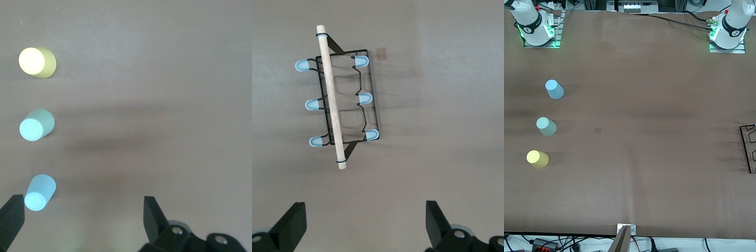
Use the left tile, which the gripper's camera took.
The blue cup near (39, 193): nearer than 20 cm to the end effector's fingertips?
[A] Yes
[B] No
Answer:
[B]
